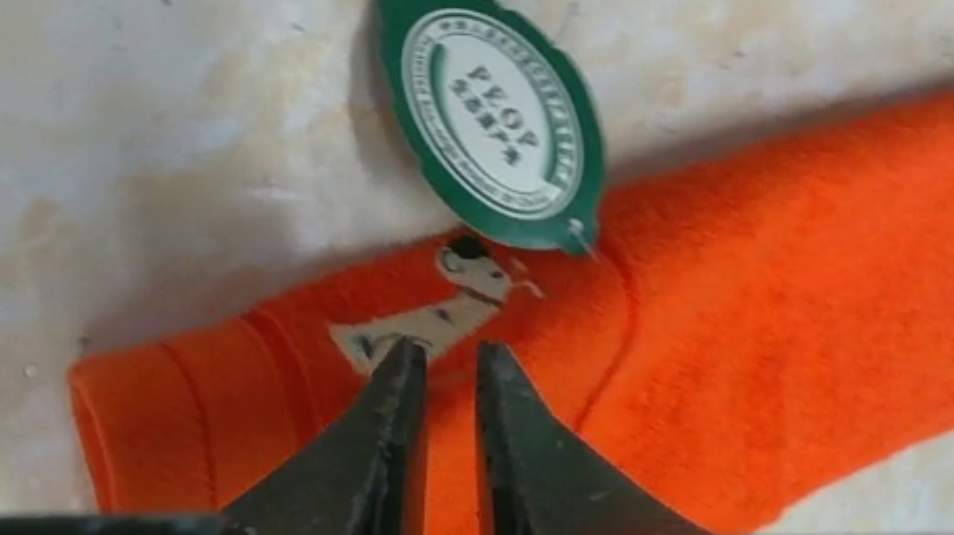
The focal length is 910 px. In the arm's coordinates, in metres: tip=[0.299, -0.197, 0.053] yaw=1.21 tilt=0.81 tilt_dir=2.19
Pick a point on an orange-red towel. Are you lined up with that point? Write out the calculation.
Orange-red towel: pixel (875, 270)
Where the gripper would land if it went straight down: (386, 327)
Offset right in the image ≈ 0.157 m
Offset up in the image ≈ -0.010 m, after correcting for the viewing angle (in raw pixels, the point is above the landing spot)
Image right, in the arm's axes = (cos(yaw), sin(yaw)) = (cos(1.21), sin(1.21)) = (0.353, 0.936)
Image up, in the arm's axes = (-sin(yaw), cos(yaw)) = (-0.936, 0.353)
Move = offset right × image right + offset up × image up = 0.157 × (0.353, 0.936) + (-0.010) × (-0.936, 0.353) = (0.065, 0.143) m
Goal = tip + move = (0.299, -0.197) + (0.065, 0.143) = (0.364, -0.054) m
Length of the move = √(0.065² + 0.143²) = 0.157 m
Lined up (within 0.02 m)? 0.157 ≥ 0.02, so no
